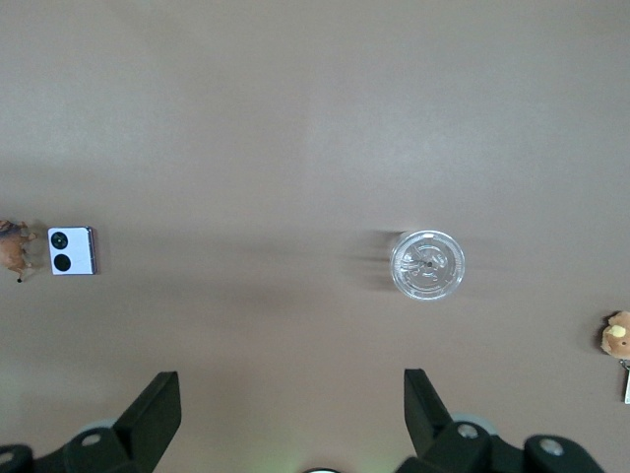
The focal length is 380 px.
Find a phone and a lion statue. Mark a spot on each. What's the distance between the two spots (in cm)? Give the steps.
Phone: pixel (72, 250), depth ≈ 67.0 cm
Lion statue: pixel (12, 249), depth ≈ 66.8 cm
Offset in the image plane ≈ 10.6 cm
Depth offset = 67.0 - 66.8 = 0.2 cm
Total distance = √(offset in the image plane² + depth offset²) = √(10.6² + 0.2²) = 10.6 cm
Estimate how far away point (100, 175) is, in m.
0.67
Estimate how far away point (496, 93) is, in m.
0.61
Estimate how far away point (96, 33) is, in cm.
63.8
